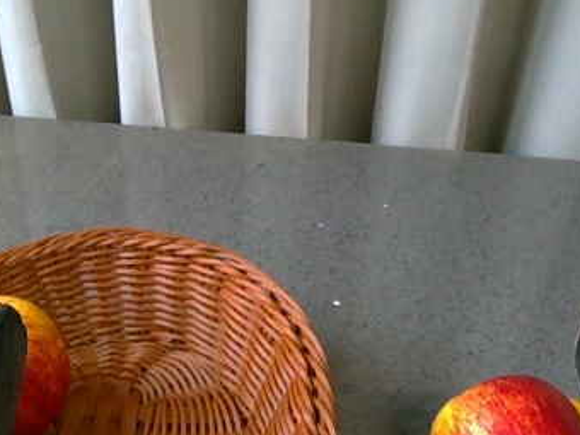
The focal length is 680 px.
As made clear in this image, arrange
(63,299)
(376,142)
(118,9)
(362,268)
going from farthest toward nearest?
(376,142), (118,9), (362,268), (63,299)

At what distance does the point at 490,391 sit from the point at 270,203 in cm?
29.0

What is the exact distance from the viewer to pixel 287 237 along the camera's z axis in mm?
543

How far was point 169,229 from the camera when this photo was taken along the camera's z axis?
21.43 inches

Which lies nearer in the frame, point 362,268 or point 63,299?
point 63,299

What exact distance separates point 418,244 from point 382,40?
9.16 inches

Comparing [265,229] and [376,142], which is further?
[376,142]

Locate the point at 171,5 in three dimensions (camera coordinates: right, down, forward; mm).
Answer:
(-107, -191, 599)

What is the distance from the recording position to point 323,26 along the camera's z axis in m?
0.624

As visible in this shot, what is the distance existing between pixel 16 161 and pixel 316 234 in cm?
29.5

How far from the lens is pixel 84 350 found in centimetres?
40.9

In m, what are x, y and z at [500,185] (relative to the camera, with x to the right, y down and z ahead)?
(0.190, -0.030, 0.633)

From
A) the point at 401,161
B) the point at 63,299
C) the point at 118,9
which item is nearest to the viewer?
the point at 63,299

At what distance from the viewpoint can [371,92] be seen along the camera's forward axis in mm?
712

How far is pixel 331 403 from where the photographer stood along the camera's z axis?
314mm

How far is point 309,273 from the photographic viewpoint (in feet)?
1.664

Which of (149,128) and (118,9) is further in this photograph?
(149,128)

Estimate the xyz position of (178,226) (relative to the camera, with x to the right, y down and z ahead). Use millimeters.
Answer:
(-91, 7, 550)

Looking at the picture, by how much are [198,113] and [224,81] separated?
0.138 feet

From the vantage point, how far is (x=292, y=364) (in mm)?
336

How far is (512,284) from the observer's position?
515mm

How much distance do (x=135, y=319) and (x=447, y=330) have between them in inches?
8.14

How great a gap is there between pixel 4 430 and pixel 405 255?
46.3cm
